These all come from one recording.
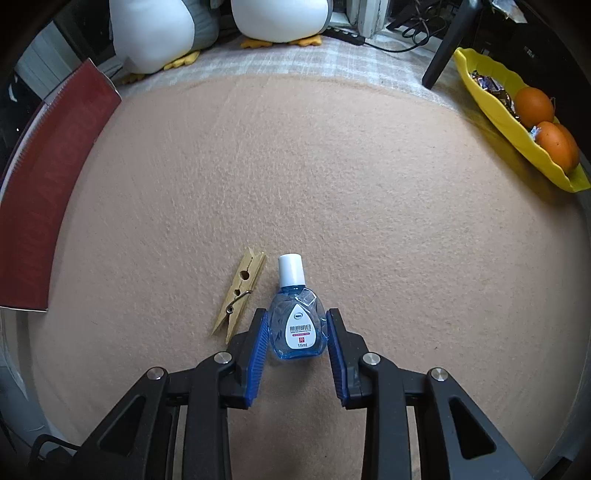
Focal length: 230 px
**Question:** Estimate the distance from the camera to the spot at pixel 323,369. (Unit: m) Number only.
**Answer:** 0.128

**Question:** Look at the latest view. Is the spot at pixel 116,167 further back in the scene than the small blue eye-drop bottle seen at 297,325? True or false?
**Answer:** True

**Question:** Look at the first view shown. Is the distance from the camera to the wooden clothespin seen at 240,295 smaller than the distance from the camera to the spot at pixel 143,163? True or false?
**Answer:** True

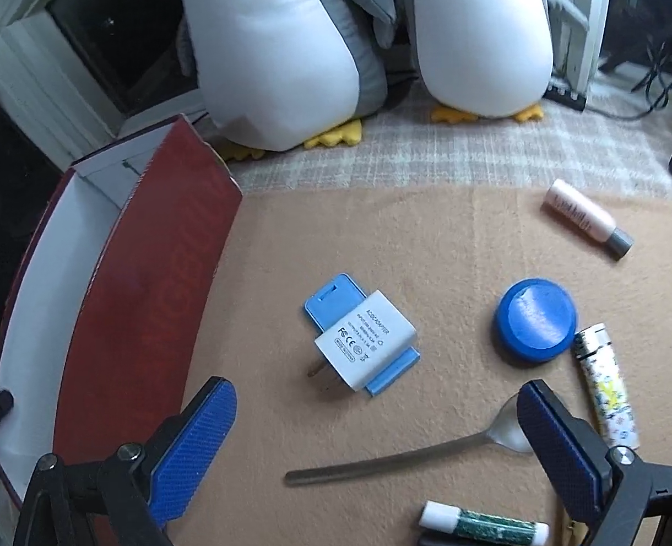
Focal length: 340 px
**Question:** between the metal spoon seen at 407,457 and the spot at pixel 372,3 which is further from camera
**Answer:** spot at pixel 372,3

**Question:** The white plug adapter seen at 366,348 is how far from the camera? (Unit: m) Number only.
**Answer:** 0.171

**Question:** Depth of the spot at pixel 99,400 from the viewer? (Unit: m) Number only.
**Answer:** 0.152

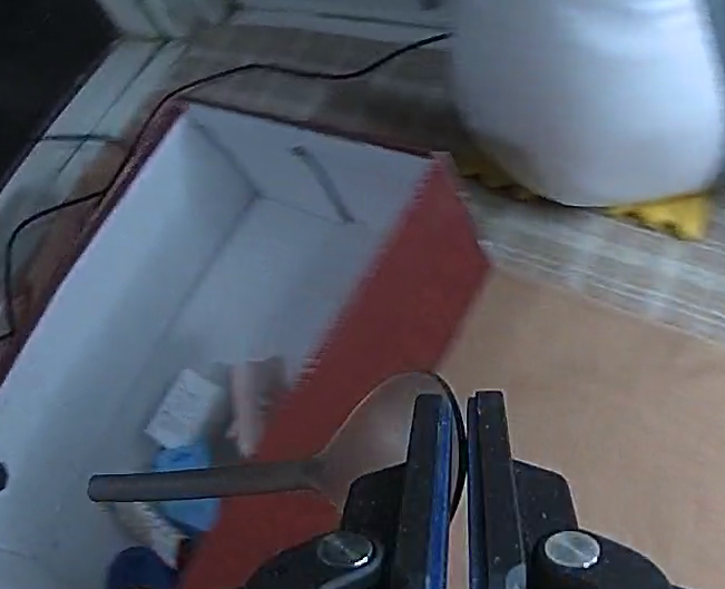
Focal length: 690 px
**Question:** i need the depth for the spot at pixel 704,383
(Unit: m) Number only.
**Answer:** 0.301

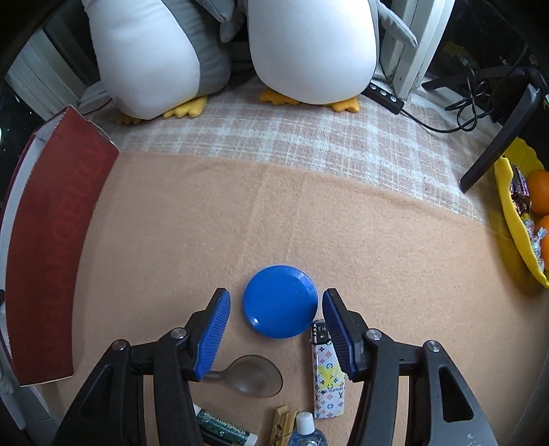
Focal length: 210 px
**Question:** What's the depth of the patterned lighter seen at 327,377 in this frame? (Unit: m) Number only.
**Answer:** 0.118

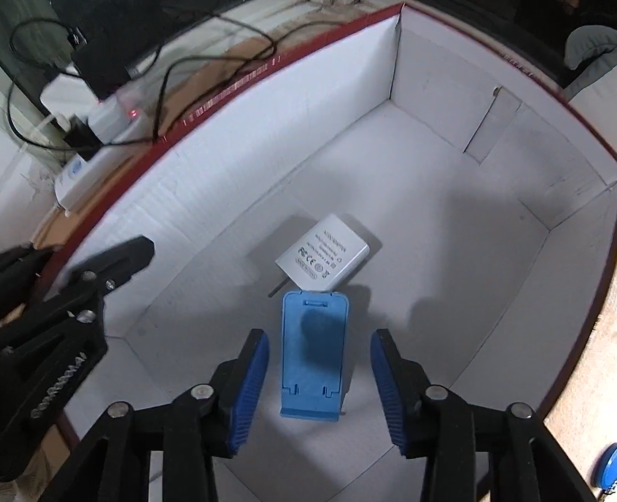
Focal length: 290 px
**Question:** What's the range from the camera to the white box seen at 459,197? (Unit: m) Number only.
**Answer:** 0.195

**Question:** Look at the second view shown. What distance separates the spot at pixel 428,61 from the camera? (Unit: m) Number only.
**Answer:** 0.226

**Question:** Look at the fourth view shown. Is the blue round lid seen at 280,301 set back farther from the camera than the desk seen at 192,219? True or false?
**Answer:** False

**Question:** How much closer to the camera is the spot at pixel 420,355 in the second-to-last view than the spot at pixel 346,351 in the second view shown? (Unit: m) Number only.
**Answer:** 0.112

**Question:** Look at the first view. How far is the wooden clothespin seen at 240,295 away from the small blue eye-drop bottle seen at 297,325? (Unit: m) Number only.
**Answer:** 0.038

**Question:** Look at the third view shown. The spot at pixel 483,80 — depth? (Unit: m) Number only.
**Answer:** 0.334

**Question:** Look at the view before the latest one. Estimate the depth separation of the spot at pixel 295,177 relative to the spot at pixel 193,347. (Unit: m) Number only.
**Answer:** 0.096

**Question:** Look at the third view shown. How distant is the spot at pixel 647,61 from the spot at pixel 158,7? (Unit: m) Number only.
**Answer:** 0.475

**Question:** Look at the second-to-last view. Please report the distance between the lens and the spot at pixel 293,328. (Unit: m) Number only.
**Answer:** 0.127

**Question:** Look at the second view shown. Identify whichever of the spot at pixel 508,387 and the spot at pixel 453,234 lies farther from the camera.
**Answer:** spot at pixel 453,234

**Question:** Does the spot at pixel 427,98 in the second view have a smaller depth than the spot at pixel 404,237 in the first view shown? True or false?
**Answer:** False

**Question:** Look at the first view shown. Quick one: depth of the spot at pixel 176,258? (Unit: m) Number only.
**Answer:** 0.145

